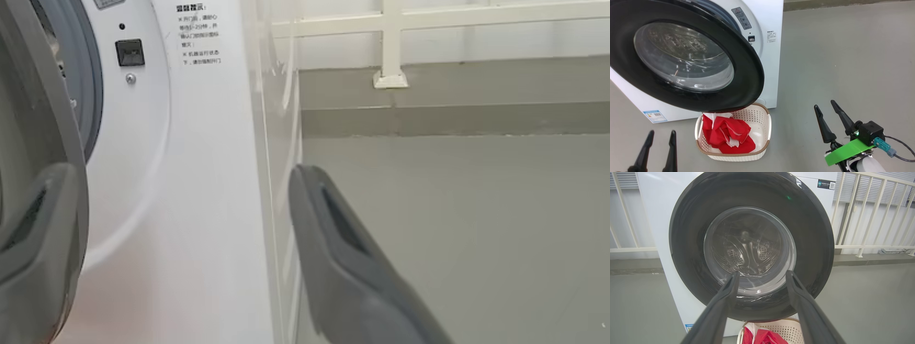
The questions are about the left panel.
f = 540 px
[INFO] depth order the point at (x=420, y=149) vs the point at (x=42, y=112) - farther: The point at (x=420, y=149).
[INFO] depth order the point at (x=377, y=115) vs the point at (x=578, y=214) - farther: The point at (x=377, y=115).
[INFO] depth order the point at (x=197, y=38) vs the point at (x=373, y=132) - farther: The point at (x=373, y=132).
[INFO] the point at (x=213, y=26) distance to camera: 37 cm.
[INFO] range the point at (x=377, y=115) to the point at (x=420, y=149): 12 cm.
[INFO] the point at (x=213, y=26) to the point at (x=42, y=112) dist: 15 cm.
